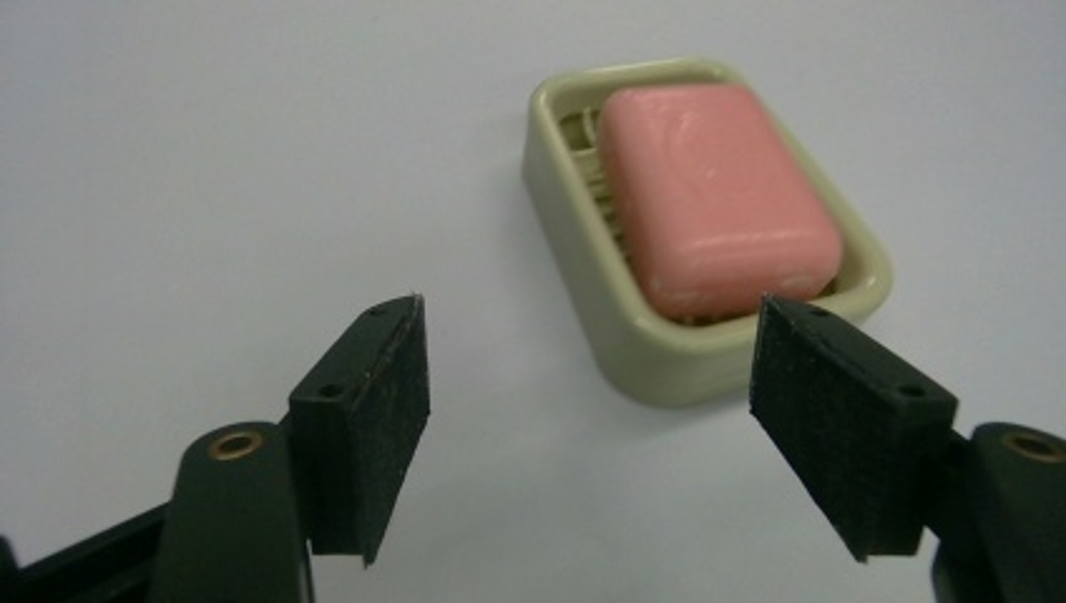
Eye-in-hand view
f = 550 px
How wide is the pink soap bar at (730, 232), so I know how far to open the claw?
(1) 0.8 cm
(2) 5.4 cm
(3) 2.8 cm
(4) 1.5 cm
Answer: (2) 5.4 cm
